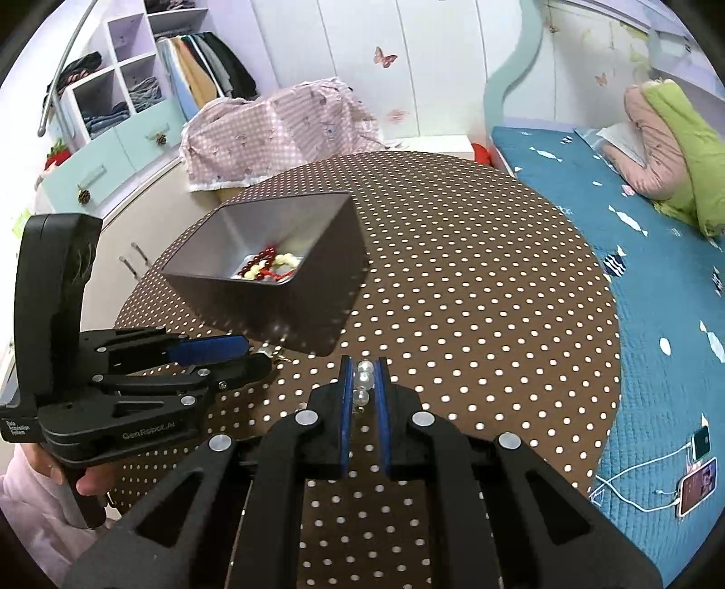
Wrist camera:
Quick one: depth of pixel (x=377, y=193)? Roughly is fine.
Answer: Around 0.32 m.
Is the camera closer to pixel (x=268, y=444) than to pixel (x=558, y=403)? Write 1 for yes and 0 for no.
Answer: 1
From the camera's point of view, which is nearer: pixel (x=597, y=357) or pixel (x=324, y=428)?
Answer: Pixel (x=324, y=428).
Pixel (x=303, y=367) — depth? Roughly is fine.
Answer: Around 0.18 m.
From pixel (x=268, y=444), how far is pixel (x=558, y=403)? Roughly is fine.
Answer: Around 0.15 m.
